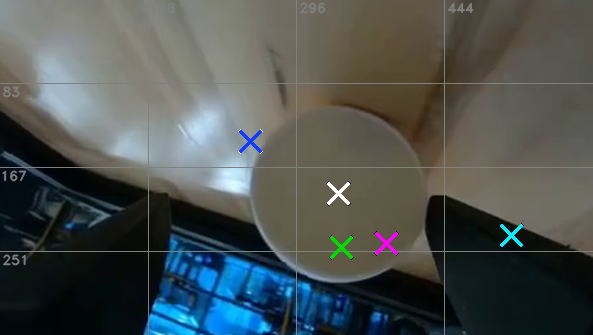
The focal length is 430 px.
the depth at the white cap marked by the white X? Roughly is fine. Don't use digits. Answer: eleven centimetres
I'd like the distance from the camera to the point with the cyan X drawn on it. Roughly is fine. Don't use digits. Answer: eight centimetres
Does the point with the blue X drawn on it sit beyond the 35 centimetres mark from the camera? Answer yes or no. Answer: no
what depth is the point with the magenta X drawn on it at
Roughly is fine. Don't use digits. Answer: eleven centimetres
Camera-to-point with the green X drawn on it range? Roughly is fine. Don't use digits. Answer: eleven centimetres
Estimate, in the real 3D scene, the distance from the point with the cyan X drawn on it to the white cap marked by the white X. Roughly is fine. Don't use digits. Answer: four centimetres
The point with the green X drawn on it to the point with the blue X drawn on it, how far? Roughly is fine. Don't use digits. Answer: six centimetres
